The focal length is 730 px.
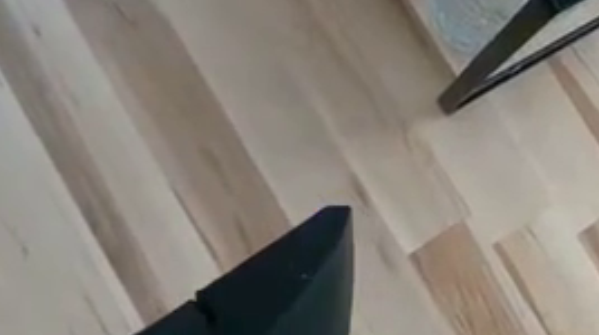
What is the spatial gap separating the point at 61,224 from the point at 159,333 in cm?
34.7

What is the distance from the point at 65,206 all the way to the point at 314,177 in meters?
0.127

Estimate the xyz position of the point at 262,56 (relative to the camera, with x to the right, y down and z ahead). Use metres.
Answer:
(-0.019, -0.063, 0.416)

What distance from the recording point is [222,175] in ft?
1.333

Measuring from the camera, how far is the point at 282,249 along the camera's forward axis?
3.55 inches

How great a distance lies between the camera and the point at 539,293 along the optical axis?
15.75 inches

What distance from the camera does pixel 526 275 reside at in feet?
1.317

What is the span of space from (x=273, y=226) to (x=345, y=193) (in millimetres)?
42

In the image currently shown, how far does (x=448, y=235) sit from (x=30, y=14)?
0.844ft

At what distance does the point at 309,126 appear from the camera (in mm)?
411

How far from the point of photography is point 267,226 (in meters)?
0.403

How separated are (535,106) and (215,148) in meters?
0.185

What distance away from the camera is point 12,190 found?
40.3 centimetres

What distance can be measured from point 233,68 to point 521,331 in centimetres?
21.8

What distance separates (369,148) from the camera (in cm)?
41.0

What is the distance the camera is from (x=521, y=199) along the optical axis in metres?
0.407

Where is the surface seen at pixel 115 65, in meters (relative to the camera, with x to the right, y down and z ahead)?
(-0.097, -0.056, 0.414)

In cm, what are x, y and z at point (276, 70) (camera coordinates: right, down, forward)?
(-1.2, -5.5, 41.5)
